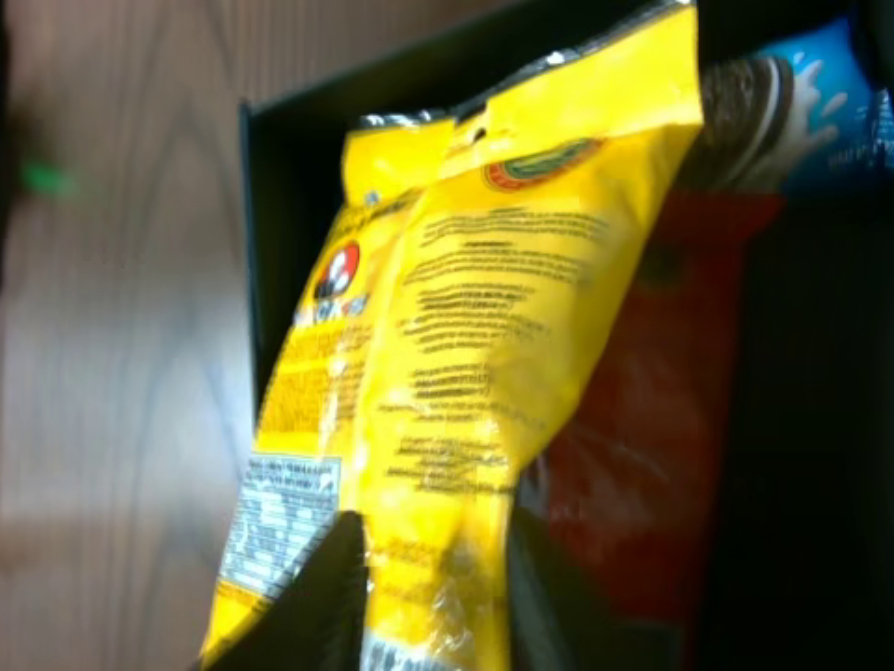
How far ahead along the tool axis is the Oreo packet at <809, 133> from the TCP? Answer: The fingertips would come level with the Oreo packet at <809, 133> after a forward move of 8.9 centimeters.
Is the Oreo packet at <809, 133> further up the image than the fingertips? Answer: Yes.
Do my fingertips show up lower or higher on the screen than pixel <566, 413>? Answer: The fingertips are lower in the picture.
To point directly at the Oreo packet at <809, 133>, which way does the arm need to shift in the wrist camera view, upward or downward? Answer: To point straight at the Oreo packet at <809, 133>, the robot's hand shifts in its camera picture up.
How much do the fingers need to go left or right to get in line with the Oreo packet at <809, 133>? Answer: Taken left-right from the claw, the Oreo packet at <809, 133> is located 9.8 centimeters right.
